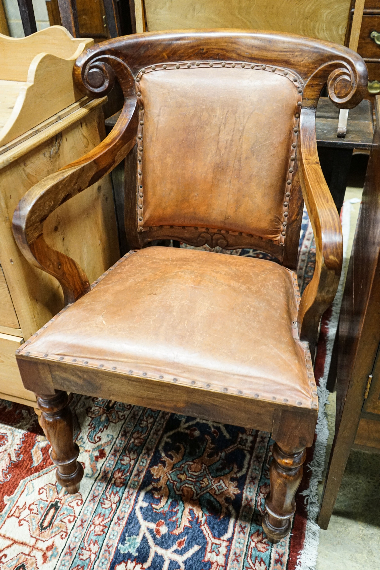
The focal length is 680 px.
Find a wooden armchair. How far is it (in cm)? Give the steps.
Pixel: (197, 194)
Edge pixels: (74, 492), (232, 33)
Span in pixels = √((232 - 74)² + (492 - 33)²) = 485 px
True span ≈ 96.4 cm
Distance from the camera = focal length × true span / span in pixels = 680 × 96.4 / 485 = 135.2 cm
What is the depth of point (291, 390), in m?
1.156
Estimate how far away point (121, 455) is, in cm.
155.0
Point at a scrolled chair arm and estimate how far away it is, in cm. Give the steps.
Pixel: (320, 193)
Edge pixels: (313, 348), (331, 63)
Span in pixels = √((331 - 313)² + (348 - 63)²) = 286 px
True span ≈ 52.2 cm
Distance from the camera = focal length × true span / span in pixels = 680 × 52.2 / 286 = 124.1 cm
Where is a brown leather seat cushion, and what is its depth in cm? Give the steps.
Pixel: (188, 324)
Edge pixels: (54, 317), (305, 345)
Span in pixels = √((305 - 54)² + (345 - 317)²) = 253 px
True span ≈ 46.5 cm
Distance from the camera = focal length × true span / span in pixels = 680 × 46.5 / 253 = 125.0 cm
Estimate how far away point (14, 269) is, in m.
1.336
